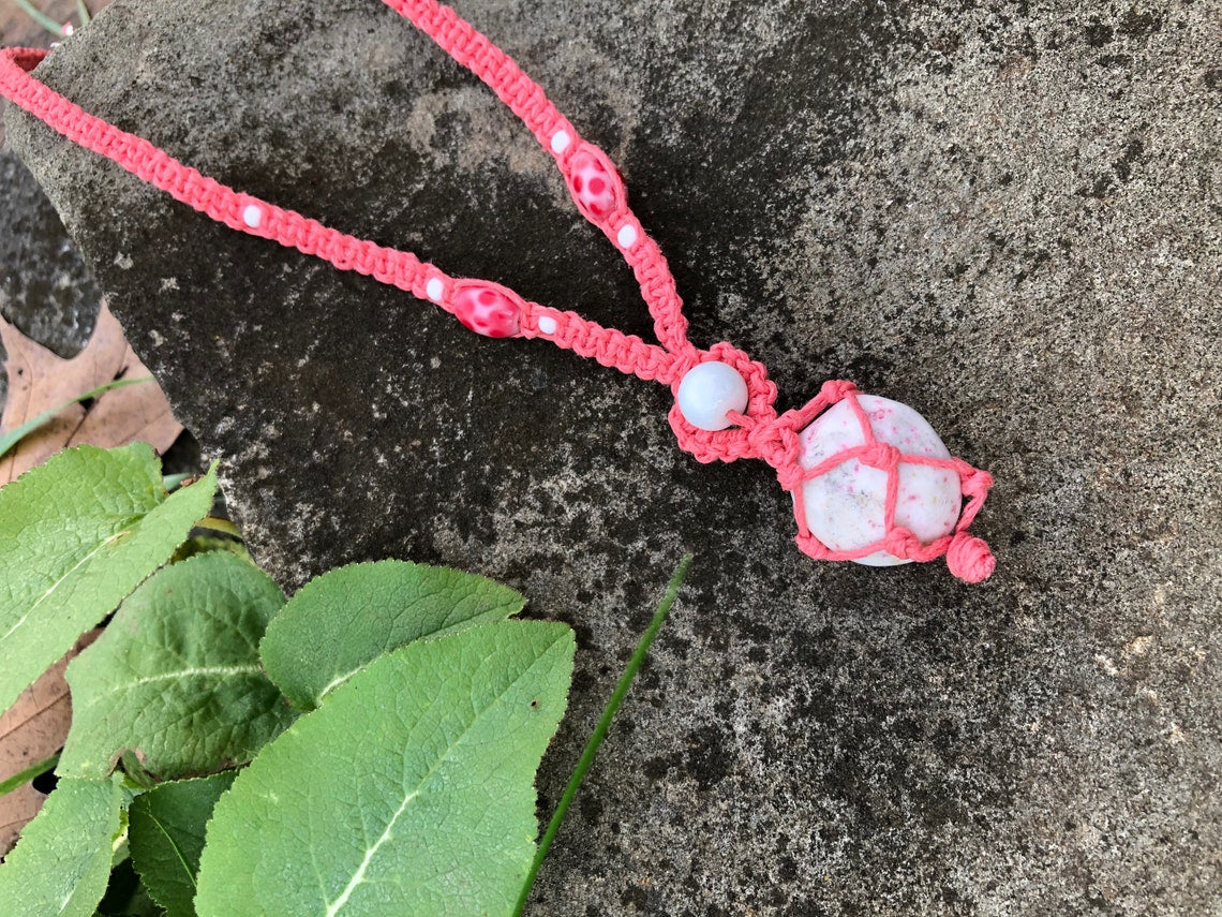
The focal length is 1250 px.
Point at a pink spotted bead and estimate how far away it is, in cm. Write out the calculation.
Location: (594, 183)
Endpoints: (582, 145), (605, 220)
Span in pixels = √((605 − 582)² + (220 − 145)²) = 78 px
Physical span ≈ 1.4 cm
Distance from the camera = focal length × physical span ÷ span in pixels = 1250 × 1.4 ÷ 78 = 22.4 cm
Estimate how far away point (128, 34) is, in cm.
24.8
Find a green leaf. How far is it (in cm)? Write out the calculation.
Location: (372, 621)
Endpoints: (264, 655), (516, 592)
Span in pixels = √((516 − 264)² + (655 − 592)²) = 260 px
Physical span ≈ 4.5 cm
Distance from the camera = focal length × physical span ÷ span in pixels = 1250 × 4.5 ÷ 260 = 21.6 cm
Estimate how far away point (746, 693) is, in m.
0.217
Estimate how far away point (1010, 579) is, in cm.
21.2
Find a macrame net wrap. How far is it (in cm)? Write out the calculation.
Location: (872, 453)
Endpoints: (675, 382), (994, 560)
Span in pixels = √((994 − 675)² + (560 − 382)²) = 365 px
Physical span ≈ 6.0 cm
Distance from the camera = focal length × physical span ÷ span in pixels = 1250 × 6.0 ÷ 365 = 20.5 cm
